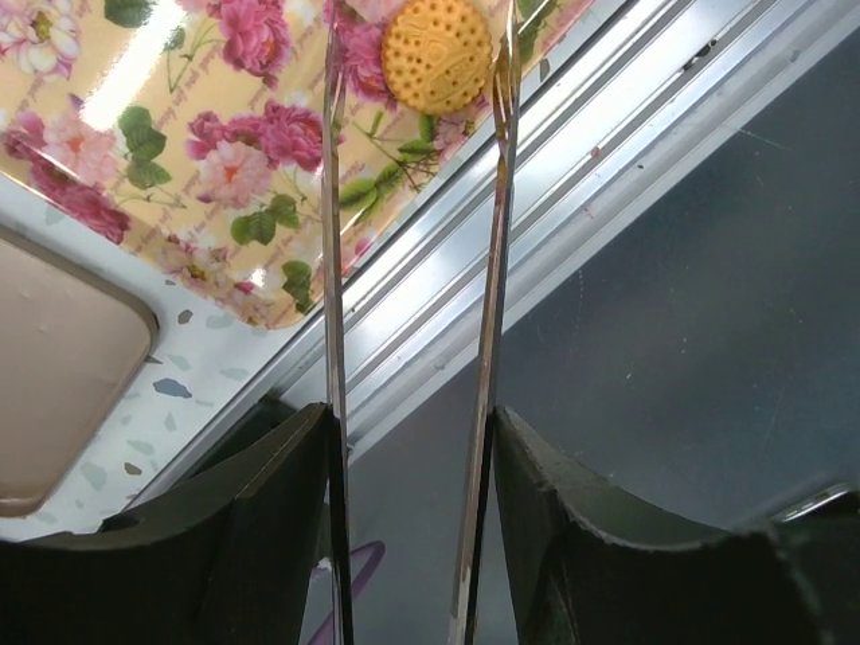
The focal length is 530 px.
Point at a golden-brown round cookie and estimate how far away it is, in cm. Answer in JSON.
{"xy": [437, 43], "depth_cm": 22.0}
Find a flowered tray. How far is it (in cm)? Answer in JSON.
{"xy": [163, 117], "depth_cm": 22.9}
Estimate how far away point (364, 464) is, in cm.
35.7
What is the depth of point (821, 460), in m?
0.43
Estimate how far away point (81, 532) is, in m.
0.36
